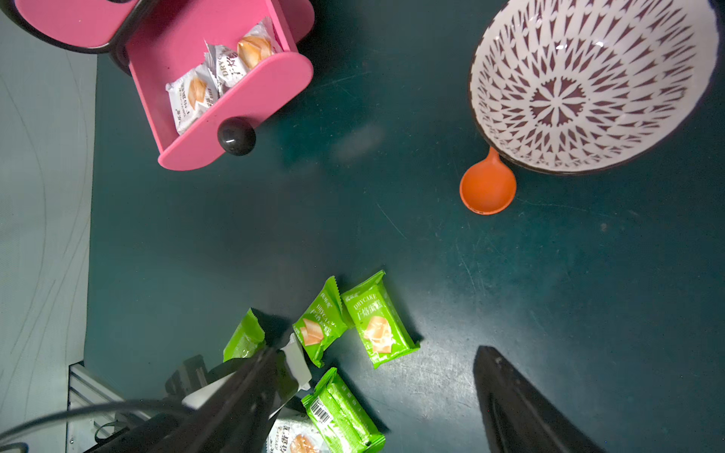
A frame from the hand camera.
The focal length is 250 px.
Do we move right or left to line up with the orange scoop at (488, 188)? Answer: Right
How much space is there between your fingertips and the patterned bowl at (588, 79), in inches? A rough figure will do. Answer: 9in
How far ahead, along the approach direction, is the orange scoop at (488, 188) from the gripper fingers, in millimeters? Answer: 140mm
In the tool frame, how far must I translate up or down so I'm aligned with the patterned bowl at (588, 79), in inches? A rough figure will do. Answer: 4in up
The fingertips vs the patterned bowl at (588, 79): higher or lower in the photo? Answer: Lower
